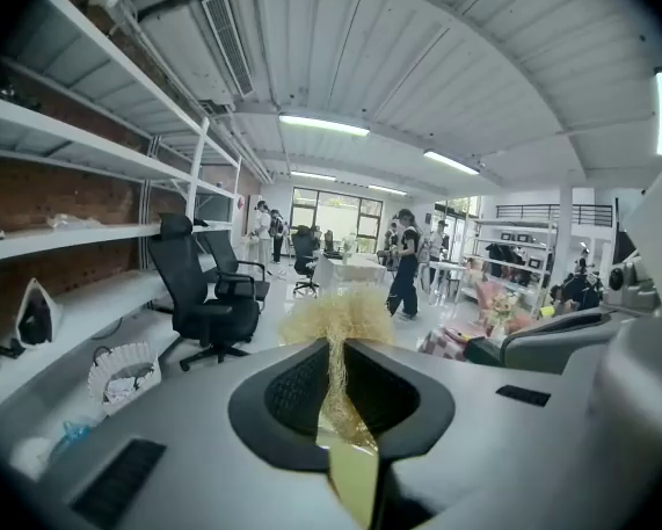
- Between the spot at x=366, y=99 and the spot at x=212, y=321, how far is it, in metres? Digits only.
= 2.95
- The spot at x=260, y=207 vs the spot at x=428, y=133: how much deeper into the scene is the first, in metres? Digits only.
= 1.18
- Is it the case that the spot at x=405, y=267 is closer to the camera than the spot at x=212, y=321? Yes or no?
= No.
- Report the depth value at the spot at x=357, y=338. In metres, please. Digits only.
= 0.11
